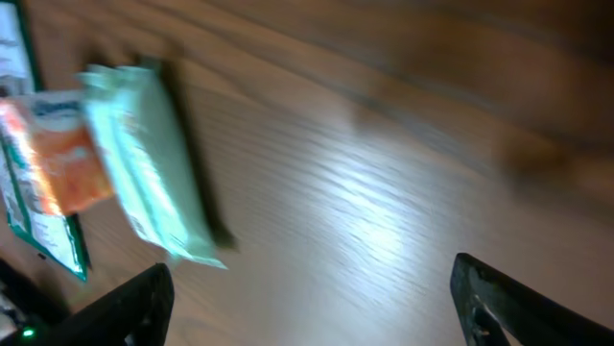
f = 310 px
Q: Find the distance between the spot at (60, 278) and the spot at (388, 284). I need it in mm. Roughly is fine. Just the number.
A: 427
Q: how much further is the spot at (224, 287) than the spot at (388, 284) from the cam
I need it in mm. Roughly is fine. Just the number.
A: 69
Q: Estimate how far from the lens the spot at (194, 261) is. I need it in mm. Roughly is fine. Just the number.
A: 229
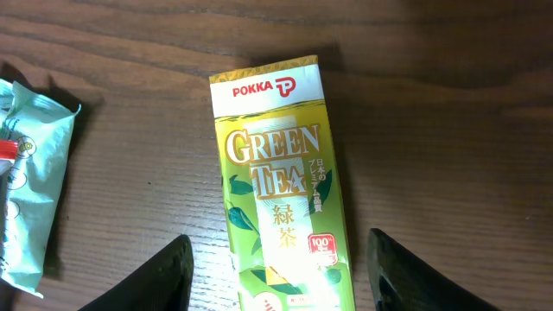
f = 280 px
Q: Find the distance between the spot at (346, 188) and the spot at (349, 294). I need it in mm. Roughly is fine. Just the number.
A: 58
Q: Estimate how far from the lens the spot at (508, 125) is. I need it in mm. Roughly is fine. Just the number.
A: 154
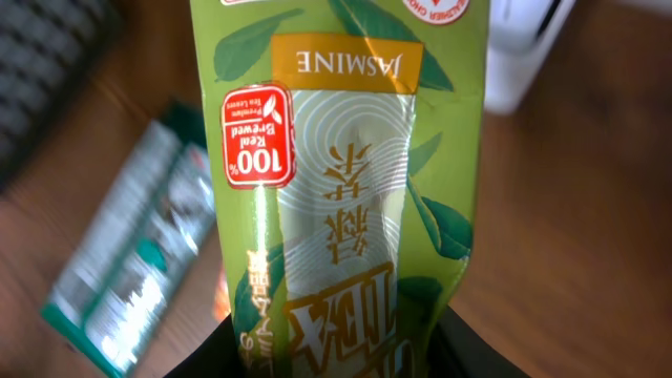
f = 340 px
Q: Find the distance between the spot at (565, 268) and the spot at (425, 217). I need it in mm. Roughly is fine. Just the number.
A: 294
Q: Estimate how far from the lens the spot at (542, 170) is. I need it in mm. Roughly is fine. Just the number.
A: 308
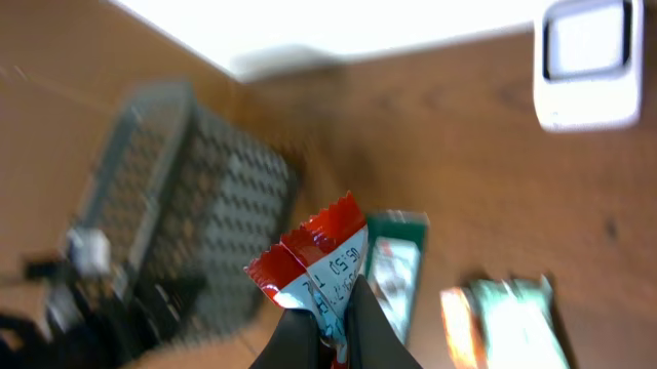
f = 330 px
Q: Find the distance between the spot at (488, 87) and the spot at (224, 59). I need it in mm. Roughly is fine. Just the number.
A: 665
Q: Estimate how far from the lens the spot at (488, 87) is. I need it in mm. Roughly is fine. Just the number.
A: 475
